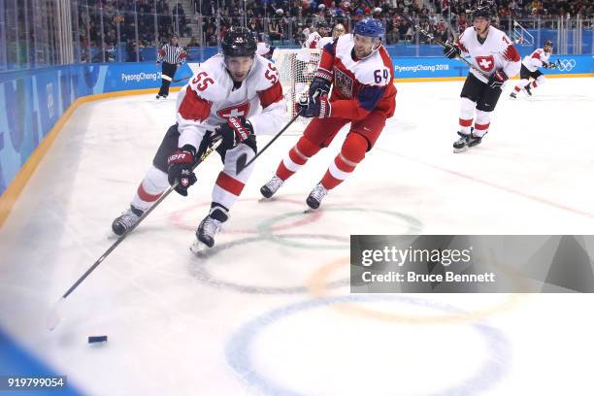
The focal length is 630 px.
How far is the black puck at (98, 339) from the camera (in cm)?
180.1
